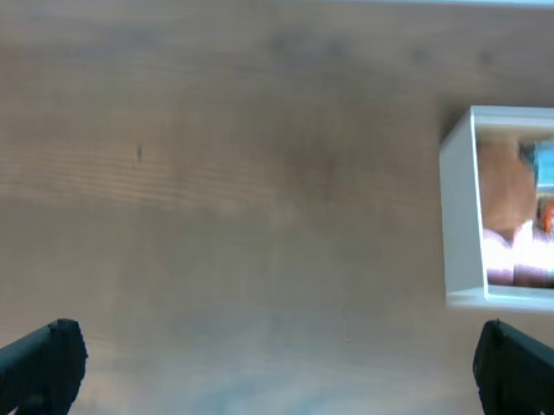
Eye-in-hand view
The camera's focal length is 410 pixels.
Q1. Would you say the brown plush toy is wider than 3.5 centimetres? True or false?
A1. true

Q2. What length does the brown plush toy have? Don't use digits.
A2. ten centimetres

